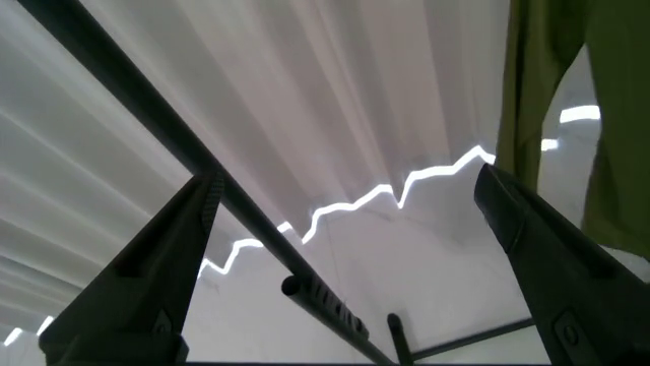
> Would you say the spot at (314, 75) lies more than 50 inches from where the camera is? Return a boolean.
false
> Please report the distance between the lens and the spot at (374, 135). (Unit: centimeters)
I'd estimate 111.9 centimeters.
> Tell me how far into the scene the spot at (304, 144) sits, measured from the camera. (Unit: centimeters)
That's 111.6 centimeters.
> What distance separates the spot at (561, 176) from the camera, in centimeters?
About 111.7 centimeters from the camera.
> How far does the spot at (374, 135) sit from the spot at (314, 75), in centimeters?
30.6 centimeters
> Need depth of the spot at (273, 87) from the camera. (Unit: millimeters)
Roughly 944 millimeters.
